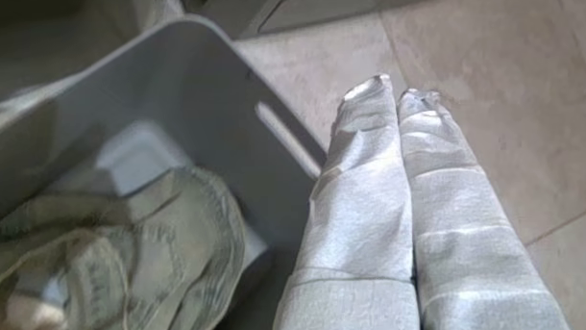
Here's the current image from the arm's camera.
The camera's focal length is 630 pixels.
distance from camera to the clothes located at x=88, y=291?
Looks like 62.6 centimeters.
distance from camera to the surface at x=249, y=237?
Looks like 73.3 centimeters.
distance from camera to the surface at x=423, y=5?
Looks like 88.7 centimeters.
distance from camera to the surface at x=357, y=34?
Looks like 84.1 centimeters.
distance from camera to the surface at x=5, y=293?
Looks like 62.1 centimeters.
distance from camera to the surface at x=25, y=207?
Looks like 64.1 centimeters.
